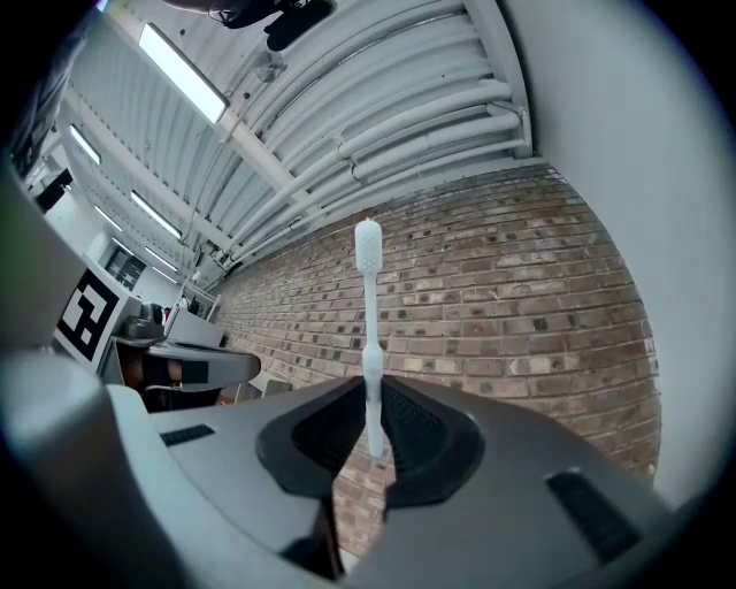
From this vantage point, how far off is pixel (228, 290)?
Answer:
231.3cm.
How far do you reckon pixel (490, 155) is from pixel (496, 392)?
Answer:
126.2cm.
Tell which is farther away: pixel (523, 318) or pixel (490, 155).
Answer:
Pixel (490, 155).
